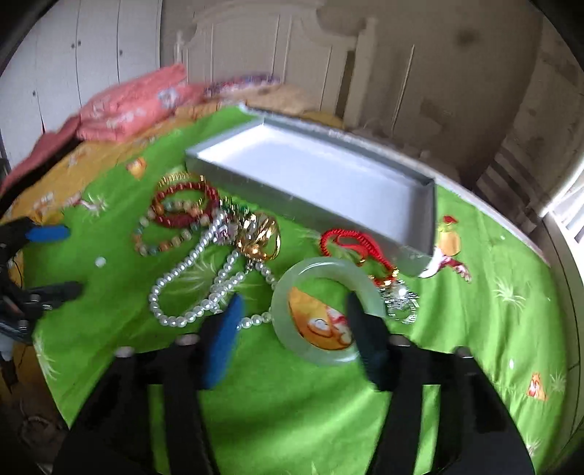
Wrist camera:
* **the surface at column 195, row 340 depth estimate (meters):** 0.08
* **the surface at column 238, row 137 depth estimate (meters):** 0.31
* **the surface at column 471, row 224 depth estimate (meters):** 0.26
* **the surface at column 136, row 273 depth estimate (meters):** 0.16
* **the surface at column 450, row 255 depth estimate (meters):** 0.21
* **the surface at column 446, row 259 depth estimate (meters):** 0.21
